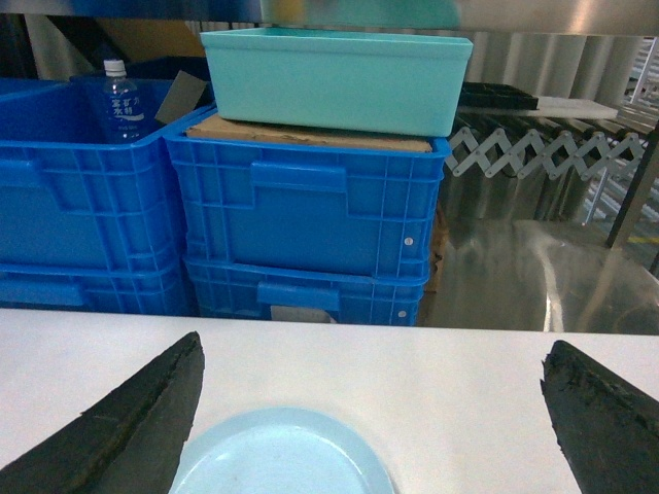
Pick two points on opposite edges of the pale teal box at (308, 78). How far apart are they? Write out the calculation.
Real size ≈ 29.8 cm
Edge pixels: (211, 73), (461, 88)
Size in pixels = √((461 - 211)² + (88 - 73)²) = 250 px
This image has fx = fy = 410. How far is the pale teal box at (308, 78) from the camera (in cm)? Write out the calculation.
Distance = focal length × real size / size in pixels = 410 × 29.8 / 250 = 48.9 cm
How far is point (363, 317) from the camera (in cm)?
54.1
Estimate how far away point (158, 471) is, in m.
0.081
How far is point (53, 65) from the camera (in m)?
1.190
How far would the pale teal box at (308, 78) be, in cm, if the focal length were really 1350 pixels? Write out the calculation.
Distance = focal length × real size / size in pixels = 1350 × 29.8 / 250 = 160.9 cm
